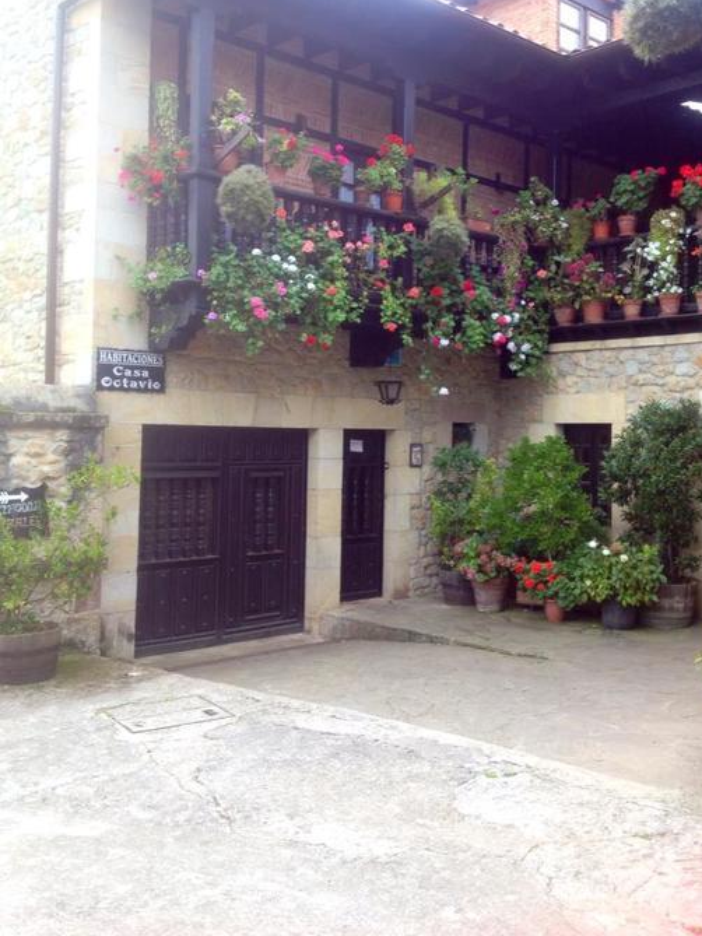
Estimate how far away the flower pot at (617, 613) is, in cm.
931.2
